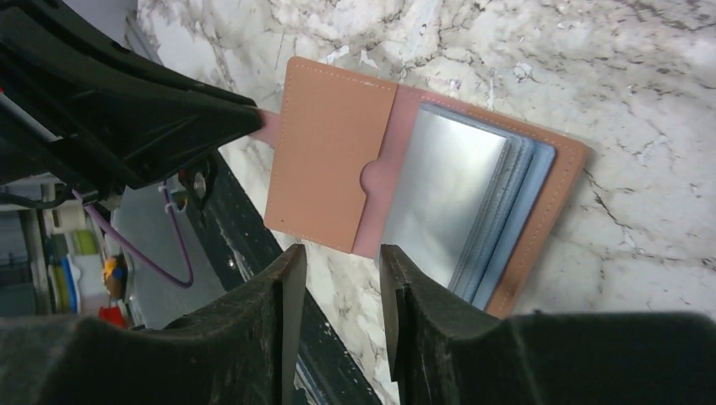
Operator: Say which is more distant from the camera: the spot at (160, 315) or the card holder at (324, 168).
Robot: the spot at (160, 315)
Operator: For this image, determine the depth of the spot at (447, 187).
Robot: 0.175 m
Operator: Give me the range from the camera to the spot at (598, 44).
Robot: 0.138 m
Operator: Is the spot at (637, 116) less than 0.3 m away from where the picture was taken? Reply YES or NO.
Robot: YES
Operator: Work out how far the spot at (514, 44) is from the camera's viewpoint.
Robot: 0.160 m
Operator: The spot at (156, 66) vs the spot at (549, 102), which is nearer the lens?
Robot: the spot at (549, 102)
